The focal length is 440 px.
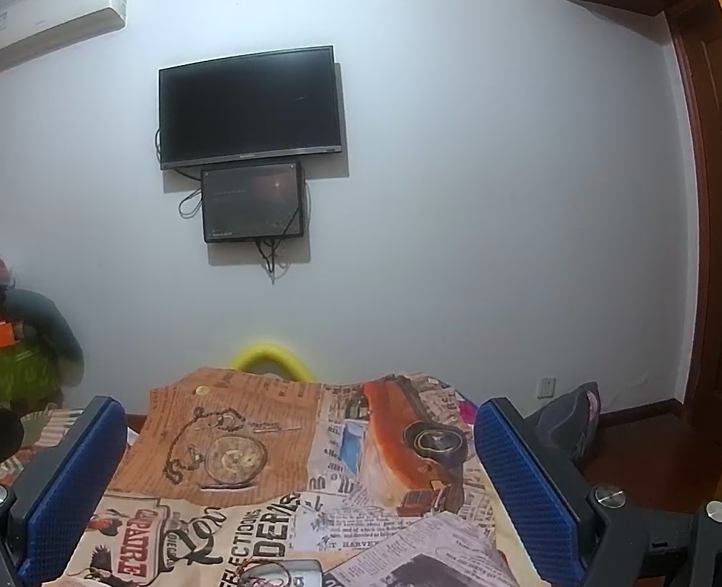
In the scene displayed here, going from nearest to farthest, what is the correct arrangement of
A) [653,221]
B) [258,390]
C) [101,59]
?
[258,390]
[101,59]
[653,221]

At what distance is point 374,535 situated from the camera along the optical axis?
0.539m

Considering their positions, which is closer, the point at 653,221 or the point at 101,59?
the point at 101,59

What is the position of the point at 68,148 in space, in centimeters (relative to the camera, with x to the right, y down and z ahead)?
(-131.0, -66.8, 160.7)

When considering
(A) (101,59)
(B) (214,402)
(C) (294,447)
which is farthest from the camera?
(A) (101,59)

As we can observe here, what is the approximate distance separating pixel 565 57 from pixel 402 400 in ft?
5.369

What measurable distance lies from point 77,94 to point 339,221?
1366 mm

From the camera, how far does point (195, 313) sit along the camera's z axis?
5.697 ft

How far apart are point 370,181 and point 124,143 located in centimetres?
106.8

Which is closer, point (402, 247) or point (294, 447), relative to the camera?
point (294, 447)

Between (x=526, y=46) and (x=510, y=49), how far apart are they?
84mm

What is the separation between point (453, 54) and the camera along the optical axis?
1611 mm

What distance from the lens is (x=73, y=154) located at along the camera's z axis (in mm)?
1612

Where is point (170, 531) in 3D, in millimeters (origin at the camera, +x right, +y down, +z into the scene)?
(-261, 347, 525)

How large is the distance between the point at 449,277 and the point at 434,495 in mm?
1085

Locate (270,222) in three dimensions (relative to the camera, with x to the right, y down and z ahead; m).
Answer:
(-0.337, -0.266, 1.621)

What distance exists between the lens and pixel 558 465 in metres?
0.104

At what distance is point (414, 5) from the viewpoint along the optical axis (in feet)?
5.164

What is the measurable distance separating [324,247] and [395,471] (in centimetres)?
104.0

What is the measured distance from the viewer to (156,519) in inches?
24.24

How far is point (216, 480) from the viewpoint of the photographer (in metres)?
0.777

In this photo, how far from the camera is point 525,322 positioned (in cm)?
178.5

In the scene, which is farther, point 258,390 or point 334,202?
point 334,202
